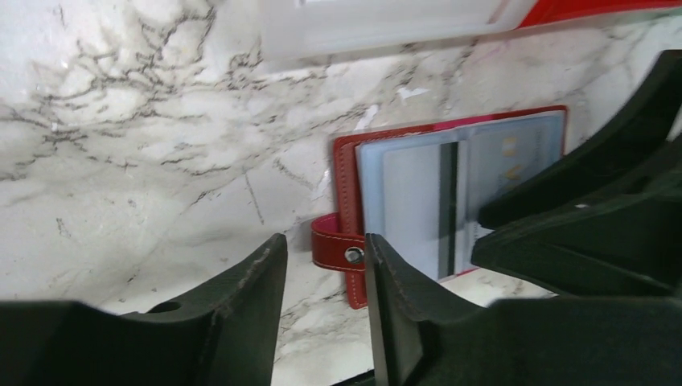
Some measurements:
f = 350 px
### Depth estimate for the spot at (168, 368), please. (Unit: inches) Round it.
2 in

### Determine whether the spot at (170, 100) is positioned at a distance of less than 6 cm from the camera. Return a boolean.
false

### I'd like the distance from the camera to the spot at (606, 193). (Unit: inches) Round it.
6 in

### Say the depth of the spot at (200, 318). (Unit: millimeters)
60 mm

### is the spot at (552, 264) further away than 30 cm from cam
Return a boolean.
false

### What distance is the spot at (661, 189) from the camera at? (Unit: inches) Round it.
5 in

